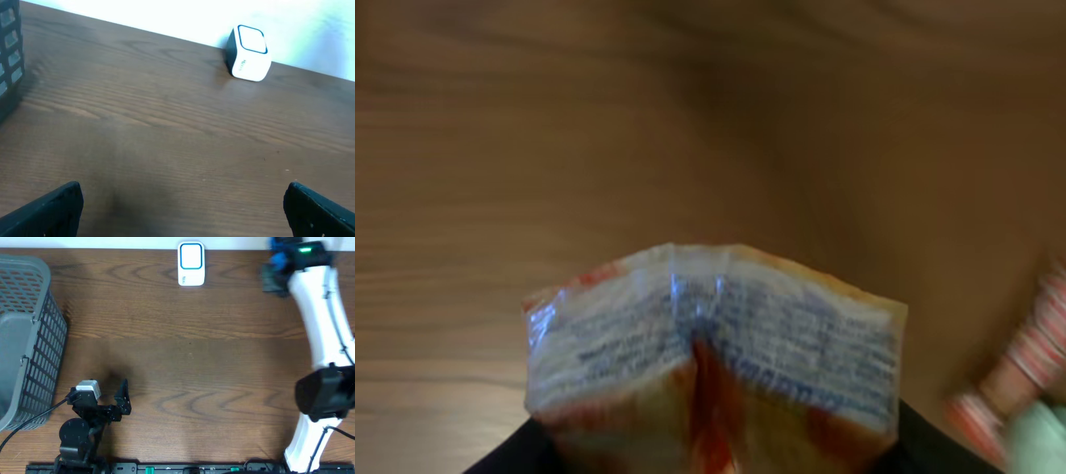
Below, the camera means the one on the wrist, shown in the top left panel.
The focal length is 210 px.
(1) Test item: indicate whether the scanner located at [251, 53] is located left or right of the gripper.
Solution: right
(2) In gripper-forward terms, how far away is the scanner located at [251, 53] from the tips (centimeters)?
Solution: 42.1
